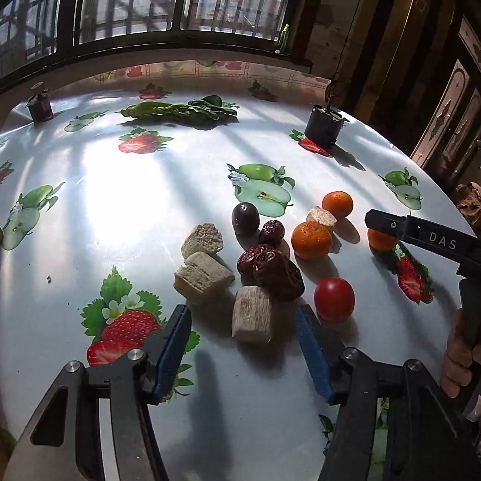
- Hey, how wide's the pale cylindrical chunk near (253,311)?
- Approximately 2.2 cm.
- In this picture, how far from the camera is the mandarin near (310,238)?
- Approximately 16.8 cm.
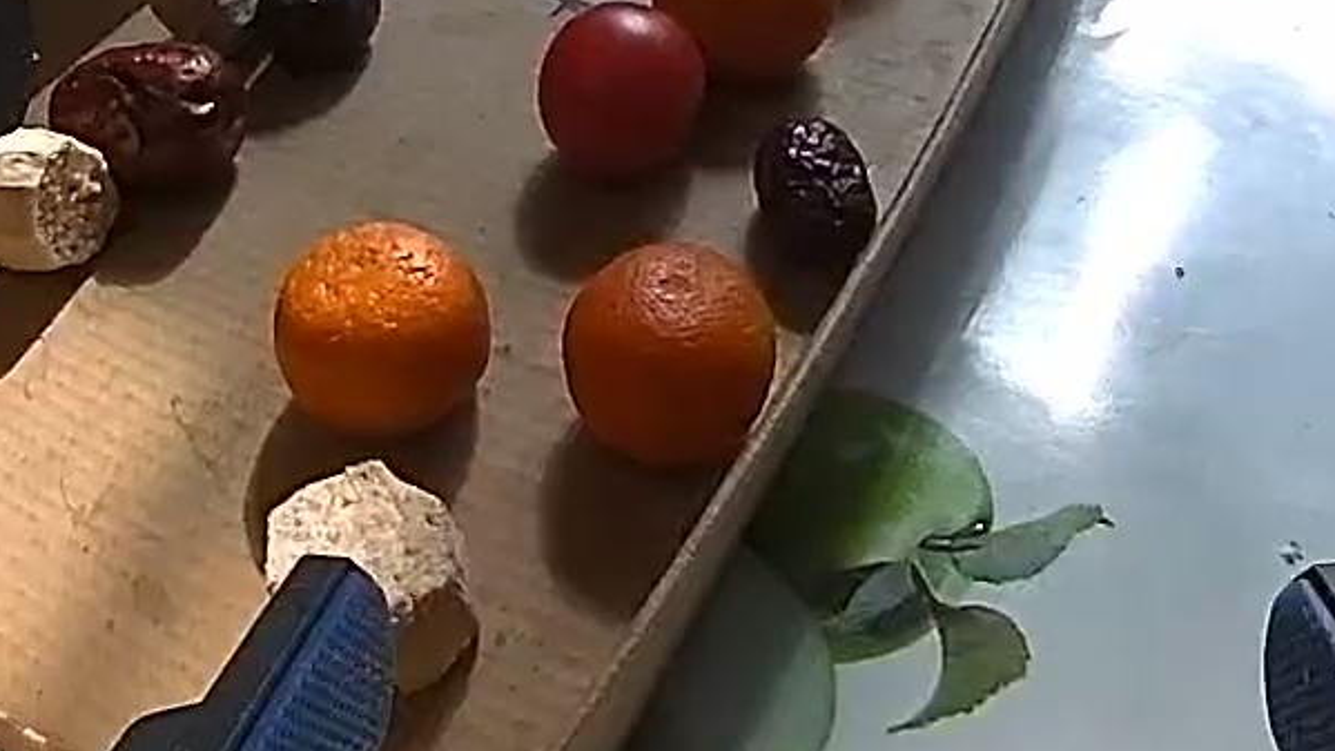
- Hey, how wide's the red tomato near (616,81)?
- Approximately 2.9 cm.
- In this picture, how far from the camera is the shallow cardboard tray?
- Approximately 20.0 cm.
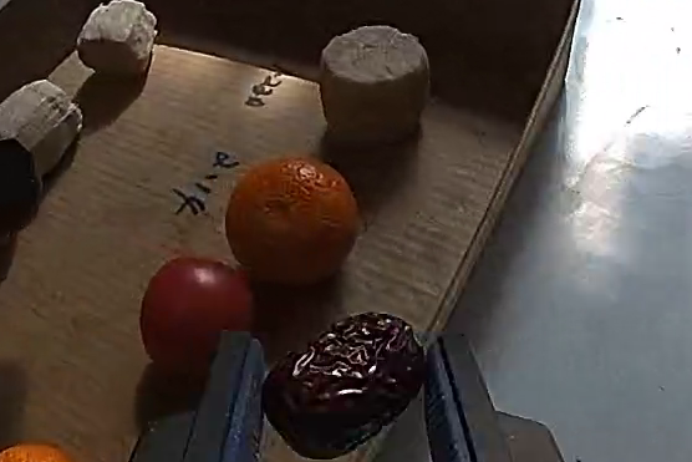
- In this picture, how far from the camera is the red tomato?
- Approximately 18.6 cm.
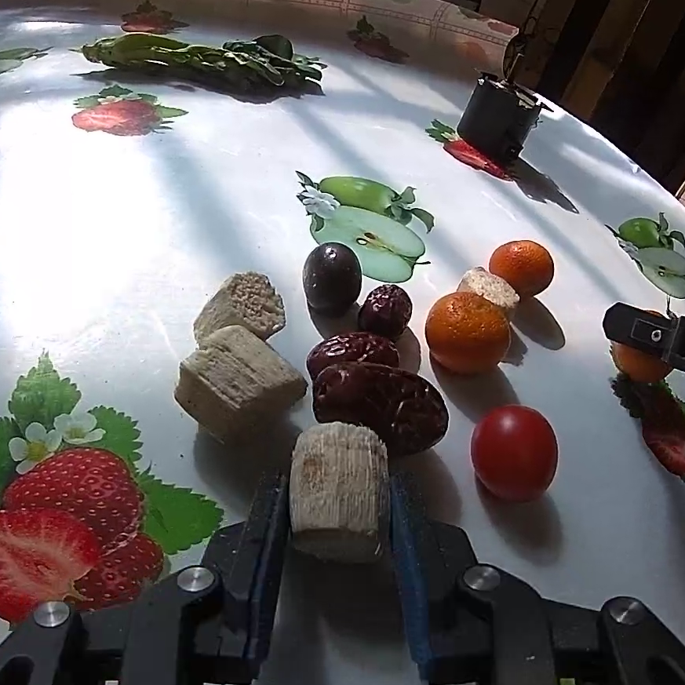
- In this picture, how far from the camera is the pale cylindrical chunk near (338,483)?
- Approximately 10.8 cm.
